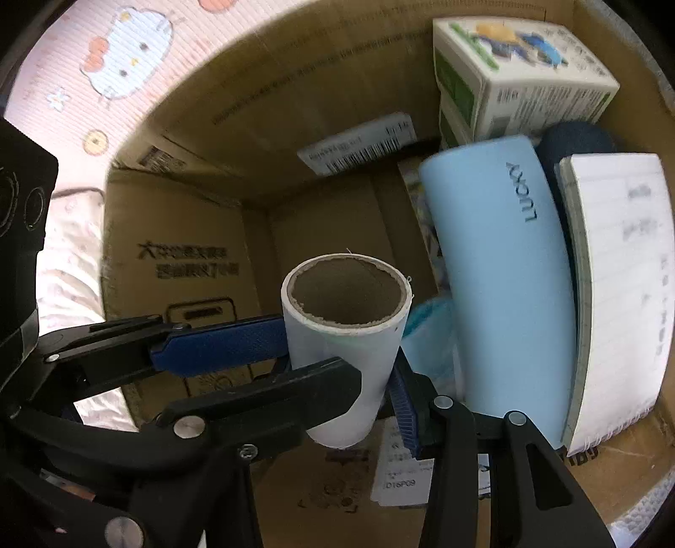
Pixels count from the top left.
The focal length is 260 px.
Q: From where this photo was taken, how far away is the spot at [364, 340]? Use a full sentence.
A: Measured from the camera, the spot at [364, 340] is 7.5 centimetres away.
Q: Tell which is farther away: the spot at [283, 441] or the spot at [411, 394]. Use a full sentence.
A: Comparing how far the spot at [283, 441] and the spot at [411, 394] are from the camera, the farther is the spot at [411, 394].
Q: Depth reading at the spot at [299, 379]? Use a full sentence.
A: The estimated depth of the spot at [299, 379] from the camera is 6.6 centimetres.
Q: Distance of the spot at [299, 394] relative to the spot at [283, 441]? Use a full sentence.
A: The estimated distance from the spot at [299, 394] to the spot at [283, 441] is 1.4 centimetres.
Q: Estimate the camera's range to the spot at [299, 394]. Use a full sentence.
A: Measured from the camera, the spot at [299, 394] is 6.6 centimetres away.
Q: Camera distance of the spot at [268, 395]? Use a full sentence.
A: From the viewpoint of this photo, the spot at [268, 395] is 6.1 centimetres away.
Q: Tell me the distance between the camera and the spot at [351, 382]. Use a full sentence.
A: Looking through the camera, the spot at [351, 382] is about 7.5 centimetres away.
